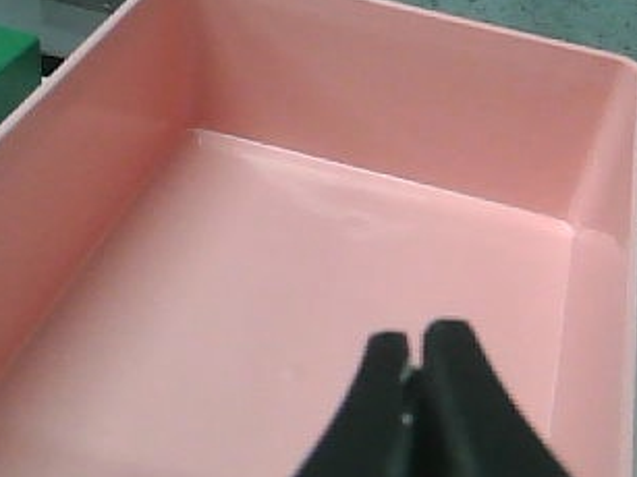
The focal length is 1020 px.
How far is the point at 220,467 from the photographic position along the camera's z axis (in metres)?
0.40

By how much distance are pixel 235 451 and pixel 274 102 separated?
201 mm

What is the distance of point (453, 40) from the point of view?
490 mm

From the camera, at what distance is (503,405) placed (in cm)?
9.5

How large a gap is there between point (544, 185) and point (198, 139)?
18.7 cm

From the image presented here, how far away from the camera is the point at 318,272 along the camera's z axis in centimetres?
48.8

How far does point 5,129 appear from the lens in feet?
1.26

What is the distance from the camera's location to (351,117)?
0.53 meters

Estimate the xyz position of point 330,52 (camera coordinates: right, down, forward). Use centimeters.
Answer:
(0.6, -9.4, 51.1)

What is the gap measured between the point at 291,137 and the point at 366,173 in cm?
4.5

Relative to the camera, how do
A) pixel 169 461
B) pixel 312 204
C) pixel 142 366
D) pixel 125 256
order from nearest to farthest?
pixel 169 461 < pixel 142 366 < pixel 125 256 < pixel 312 204

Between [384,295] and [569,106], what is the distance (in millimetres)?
132

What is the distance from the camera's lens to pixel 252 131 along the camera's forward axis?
0.56m

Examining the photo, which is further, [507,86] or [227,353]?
[507,86]

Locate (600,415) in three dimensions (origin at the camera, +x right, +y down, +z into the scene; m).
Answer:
(0.095, 0.060, 0.347)

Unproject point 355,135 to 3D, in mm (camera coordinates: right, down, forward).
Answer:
(20, -54, 539)

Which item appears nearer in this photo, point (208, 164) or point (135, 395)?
point (135, 395)

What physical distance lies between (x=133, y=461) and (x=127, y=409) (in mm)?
24

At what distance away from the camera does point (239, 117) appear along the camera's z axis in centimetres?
55.2

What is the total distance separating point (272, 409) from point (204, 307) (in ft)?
0.21

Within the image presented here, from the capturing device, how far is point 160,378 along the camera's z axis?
1.416 ft

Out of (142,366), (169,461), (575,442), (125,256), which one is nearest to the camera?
(575,442)

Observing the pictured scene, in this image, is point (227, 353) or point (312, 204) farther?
point (312, 204)
